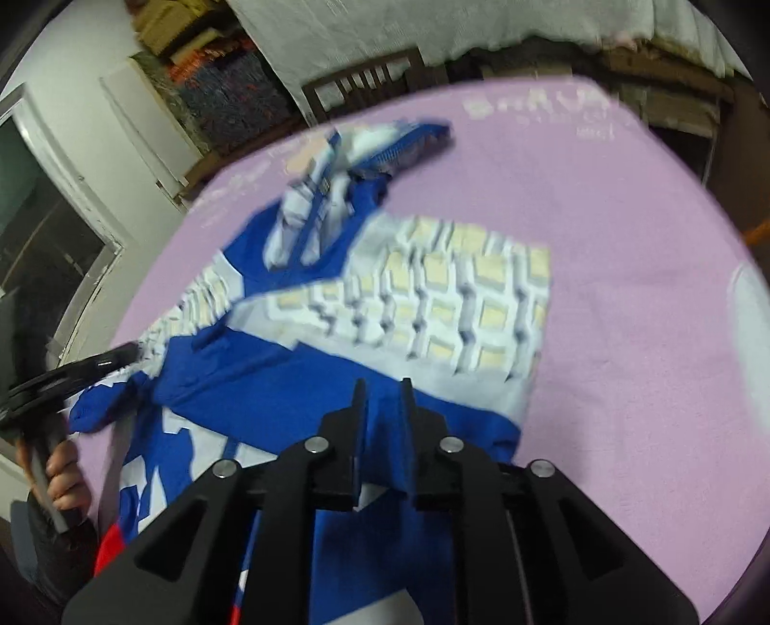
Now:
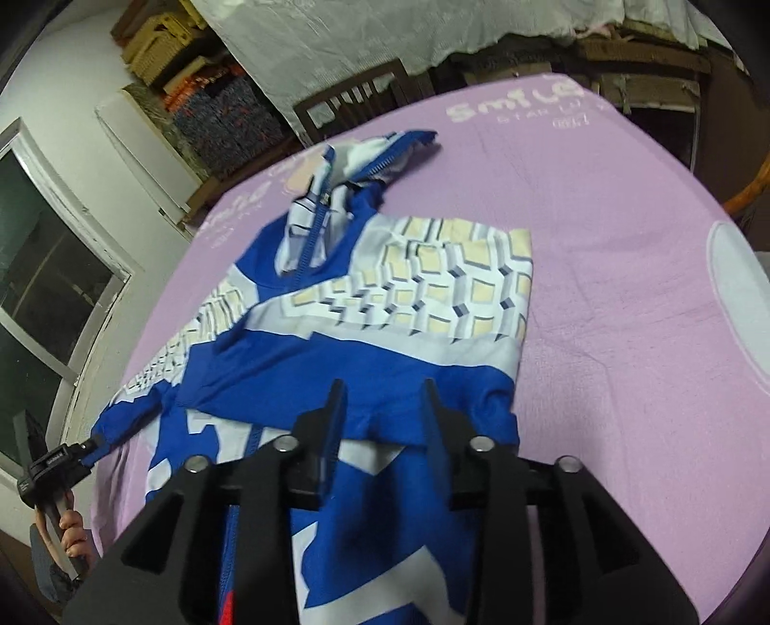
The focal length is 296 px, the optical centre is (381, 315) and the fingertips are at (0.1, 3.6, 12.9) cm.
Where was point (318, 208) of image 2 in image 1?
[317, 198]
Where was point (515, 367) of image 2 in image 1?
[524, 413]
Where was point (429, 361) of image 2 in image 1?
[427, 392]
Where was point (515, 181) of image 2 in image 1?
[534, 190]
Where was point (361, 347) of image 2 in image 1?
[350, 366]
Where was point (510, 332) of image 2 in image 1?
[523, 372]
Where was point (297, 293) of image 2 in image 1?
[284, 294]
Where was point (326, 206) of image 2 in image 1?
[325, 197]
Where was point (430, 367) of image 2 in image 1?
[428, 399]
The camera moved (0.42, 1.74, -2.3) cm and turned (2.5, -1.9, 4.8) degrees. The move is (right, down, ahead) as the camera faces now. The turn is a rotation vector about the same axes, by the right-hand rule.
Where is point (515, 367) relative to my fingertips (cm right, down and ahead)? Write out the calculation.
In image 1: (524, 413)
Lens distortion: too large to triangulate
Estimated depth ≈ 13.7 cm
Right of the camera ≈ 6.8 cm
Down from the camera ≈ 2.6 cm
From the fingertips = (right, down, depth) − fingertips = (6.8, 2.6, 13.7) − (0.1, 3.6, 12.9) = (6.7, -1.0, 0.8) cm
If I closed now, would that point be between the fingertips? no
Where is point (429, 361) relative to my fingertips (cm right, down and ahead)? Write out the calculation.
In image 1: (427, 392)
Lens distortion: small
Corrected for the turn = (427, 392) rotated by (-2.5, 1.9, -4.8) degrees = (445, 402)
Shift in y = 402 − 361 = 41 px
Pixels from centre = 402 − 315 = 87 px
Depth = (focal length × move down − pixels from centre × move ahead) / shift = (296 × 1.74 − 87 × (-2.3)) / 41 = (515.04 − (-200.1)) / 41 = 715.14 / 41 = 17.4 cm
Right of the camera = (x − centre x) × depth / focal length = (429 − 381) × 17.4 / 296 = 2.8 cm
Down from the camera = (y − centre y) × depth / focal length = (361 − 315) × 17.4 / 296 = 2.7 cm
From the fingertips = (right, down, depth) − fingertips = (2.8, 2.7, 17.4) − (0.1, 3.6, 12.9) = (2.7, -0.9, 4.5) cm
If I closed now, would that point be between the fingertips? no
